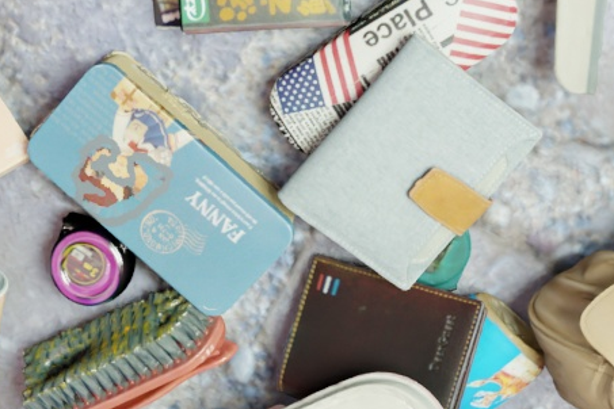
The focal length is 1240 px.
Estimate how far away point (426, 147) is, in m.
0.73
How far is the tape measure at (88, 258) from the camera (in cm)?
83.6
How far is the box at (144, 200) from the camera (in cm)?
80.3
